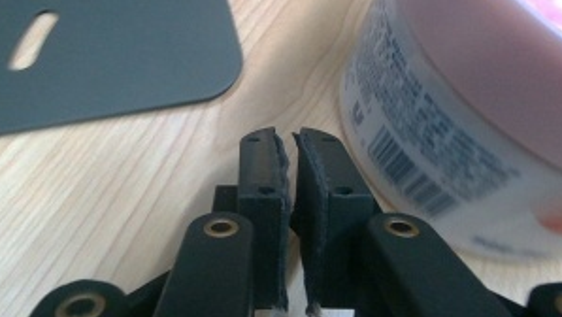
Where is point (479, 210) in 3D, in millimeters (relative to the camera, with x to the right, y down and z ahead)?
(45, 12, 97)

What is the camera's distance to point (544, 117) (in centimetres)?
7.0

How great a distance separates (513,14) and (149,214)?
0.095 meters

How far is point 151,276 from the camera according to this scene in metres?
0.106

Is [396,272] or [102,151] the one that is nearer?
[396,272]

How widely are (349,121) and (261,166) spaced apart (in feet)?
0.158

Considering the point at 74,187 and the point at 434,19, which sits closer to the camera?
the point at 434,19

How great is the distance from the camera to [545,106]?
0.226 ft

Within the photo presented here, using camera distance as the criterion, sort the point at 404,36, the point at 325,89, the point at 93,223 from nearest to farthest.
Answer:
the point at 404,36 < the point at 93,223 < the point at 325,89

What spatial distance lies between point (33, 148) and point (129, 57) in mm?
42

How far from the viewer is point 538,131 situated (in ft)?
0.236

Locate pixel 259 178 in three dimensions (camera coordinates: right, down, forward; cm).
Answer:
(-0.4, 0.4, 8.1)

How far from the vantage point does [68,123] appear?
12.1cm

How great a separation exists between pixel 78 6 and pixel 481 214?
0.142 metres

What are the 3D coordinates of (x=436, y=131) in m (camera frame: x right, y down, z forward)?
(0.033, -0.006, 0.089)

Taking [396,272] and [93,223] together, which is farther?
[93,223]

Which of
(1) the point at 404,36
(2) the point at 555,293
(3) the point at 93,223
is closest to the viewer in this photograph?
(2) the point at 555,293

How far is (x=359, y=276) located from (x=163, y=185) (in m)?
0.064

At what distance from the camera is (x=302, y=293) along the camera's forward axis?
9.8 cm

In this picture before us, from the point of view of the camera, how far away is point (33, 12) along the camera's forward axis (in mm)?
136

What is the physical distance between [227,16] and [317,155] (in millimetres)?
80

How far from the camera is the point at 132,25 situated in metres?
0.138

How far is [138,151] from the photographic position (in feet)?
0.393
